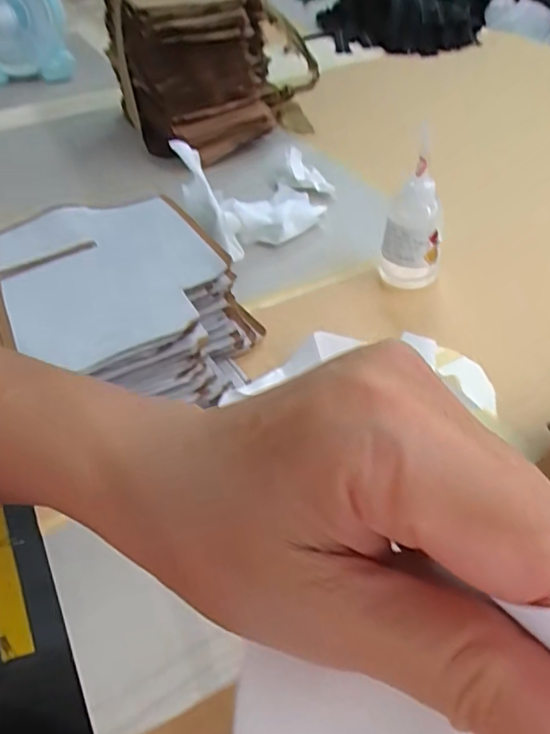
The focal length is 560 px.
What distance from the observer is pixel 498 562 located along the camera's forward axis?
94 millimetres

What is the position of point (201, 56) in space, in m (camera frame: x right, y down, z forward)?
(-0.103, -0.433, 0.775)

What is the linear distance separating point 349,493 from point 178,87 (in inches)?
31.36

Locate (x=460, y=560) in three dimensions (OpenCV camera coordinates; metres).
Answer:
(0.032, 0.034, 0.097)

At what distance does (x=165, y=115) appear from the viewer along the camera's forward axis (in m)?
0.810

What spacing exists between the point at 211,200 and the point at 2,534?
0.950 metres

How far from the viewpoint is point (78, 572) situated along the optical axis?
1.259 feet

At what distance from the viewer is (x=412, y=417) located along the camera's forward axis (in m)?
0.101

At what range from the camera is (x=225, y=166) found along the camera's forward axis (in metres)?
0.893

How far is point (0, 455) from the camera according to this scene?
18.1 centimetres

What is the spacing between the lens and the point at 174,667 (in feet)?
1.125

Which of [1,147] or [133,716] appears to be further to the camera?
[1,147]

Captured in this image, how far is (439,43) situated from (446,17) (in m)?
0.048

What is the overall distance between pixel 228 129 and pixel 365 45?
0.574 metres

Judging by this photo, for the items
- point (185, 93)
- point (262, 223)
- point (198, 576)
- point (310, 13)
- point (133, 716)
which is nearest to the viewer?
point (198, 576)

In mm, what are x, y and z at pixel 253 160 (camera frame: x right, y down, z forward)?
(-35, -343, 922)

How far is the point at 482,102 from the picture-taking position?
121.3 centimetres

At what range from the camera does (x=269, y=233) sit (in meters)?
0.700

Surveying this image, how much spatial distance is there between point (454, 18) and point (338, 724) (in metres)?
1.375

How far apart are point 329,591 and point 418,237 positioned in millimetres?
514

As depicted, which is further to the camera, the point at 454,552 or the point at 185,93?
the point at 185,93

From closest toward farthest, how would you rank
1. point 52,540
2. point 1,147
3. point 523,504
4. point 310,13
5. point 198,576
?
1. point 523,504
2. point 198,576
3. point 52,540
4. point 1,147
5. point 310,13
